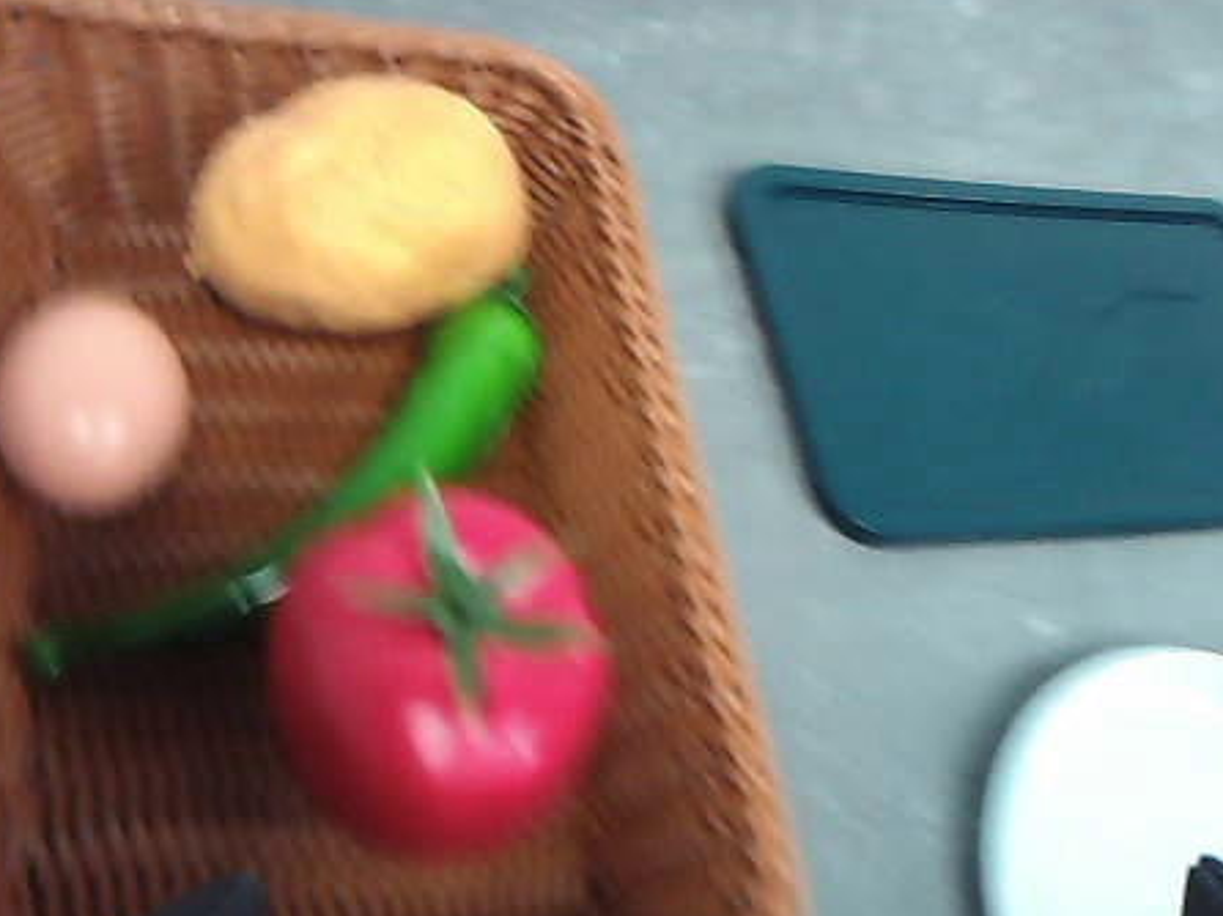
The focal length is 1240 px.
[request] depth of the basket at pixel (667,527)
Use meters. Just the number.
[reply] 0.325
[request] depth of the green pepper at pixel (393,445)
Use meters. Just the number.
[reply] 0.334
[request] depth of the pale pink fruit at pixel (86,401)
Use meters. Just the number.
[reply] 0.301
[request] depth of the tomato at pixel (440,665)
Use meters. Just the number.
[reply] 0.266
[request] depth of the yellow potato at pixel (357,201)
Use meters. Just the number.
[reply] 0.329
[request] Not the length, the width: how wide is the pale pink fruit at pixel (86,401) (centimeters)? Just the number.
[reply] 4.8
